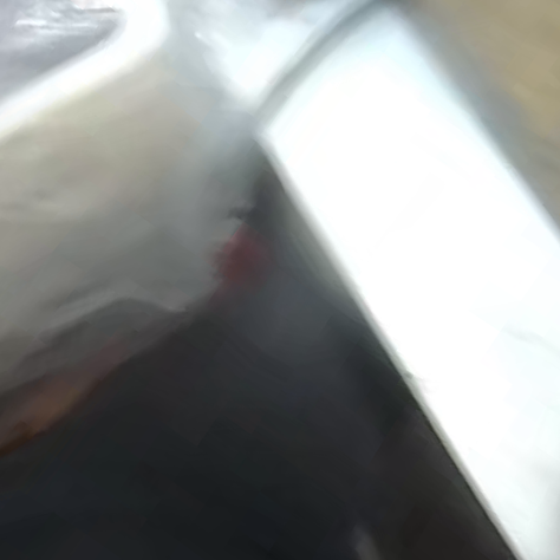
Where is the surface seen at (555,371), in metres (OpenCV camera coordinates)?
(0.125, 0.041, 0.310)

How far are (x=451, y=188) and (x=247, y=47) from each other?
4.70 inches

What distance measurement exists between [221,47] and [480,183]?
139 mm

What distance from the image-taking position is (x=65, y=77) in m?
0.259

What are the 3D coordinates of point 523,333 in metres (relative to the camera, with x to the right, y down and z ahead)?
(0.114, 0.025, 0.318)

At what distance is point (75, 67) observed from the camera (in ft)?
0.849

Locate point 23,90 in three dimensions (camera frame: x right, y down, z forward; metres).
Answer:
(-0.094, -0.070, 0.257)

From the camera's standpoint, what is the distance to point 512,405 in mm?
315

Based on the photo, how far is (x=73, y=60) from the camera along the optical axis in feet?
0.847

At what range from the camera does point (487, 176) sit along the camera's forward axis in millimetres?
329

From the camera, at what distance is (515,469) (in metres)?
0.307

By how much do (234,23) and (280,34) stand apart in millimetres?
26

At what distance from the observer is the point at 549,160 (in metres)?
0.328

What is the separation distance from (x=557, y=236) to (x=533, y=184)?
0.092 feet

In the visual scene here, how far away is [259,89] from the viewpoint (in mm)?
326

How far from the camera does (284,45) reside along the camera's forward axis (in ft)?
1.075
